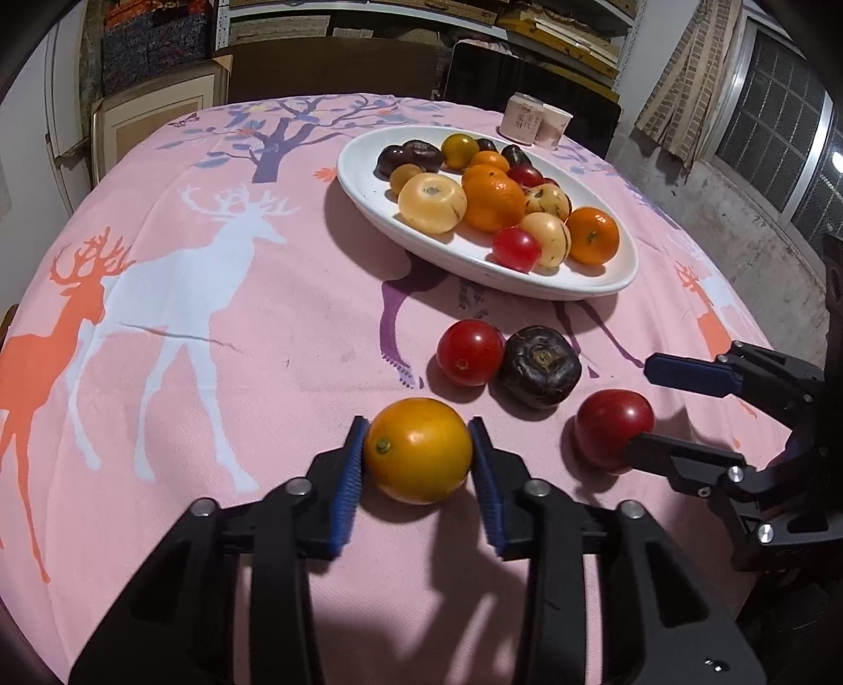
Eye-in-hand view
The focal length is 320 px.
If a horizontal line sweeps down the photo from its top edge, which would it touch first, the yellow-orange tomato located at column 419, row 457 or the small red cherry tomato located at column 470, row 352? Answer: The small red cherry tomato
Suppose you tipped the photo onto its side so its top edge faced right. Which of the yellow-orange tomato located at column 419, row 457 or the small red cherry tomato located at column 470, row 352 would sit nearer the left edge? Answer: The yellow-orange tomato
